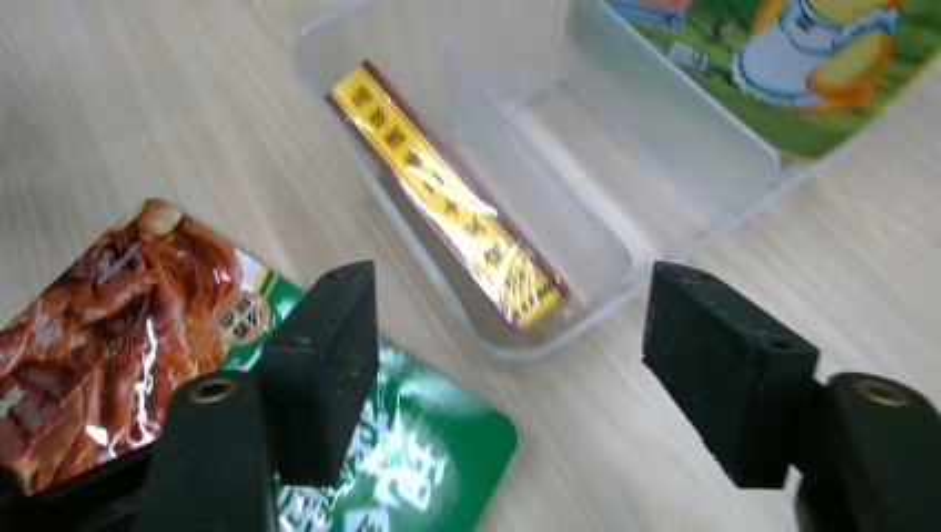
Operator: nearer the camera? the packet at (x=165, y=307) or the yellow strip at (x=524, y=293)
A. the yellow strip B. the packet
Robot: A.
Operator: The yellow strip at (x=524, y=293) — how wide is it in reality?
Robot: 0.018 m
